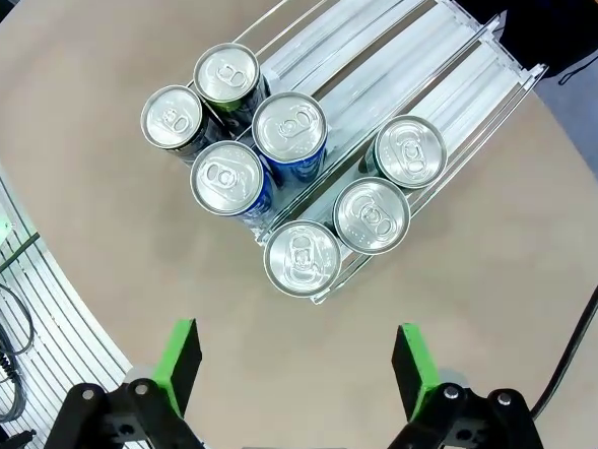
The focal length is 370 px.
Prompt: How far into the scene is the dispenser seen at (403, 37), counting from the camera (cm)?
Response: 37.5 centimetres

Prompt: distance from camera to the point at (196, 402) (cm)?
Response: 38.4 centimetres

Prompt: Do you think the point at (327, 256) or the smooth tan table seen at (474, 281) is closer to the camera?
Response: The point at (327, 256)

Prompt: I want to know how far the point at (10, 78) is from the camera. In cm, please.
Response: 40.5 centimetres

Prompt: From where the camera stands, is the point at (254, 428) or the point at (571, 100) closer?
Response: The point at (254, 428)

Prompt: In three-dimensional space, how far apart are the dispenser seen at (403, 37) and the smooth tan table seen at (474, 281) (cm)?
Response: 29.1 centimetres

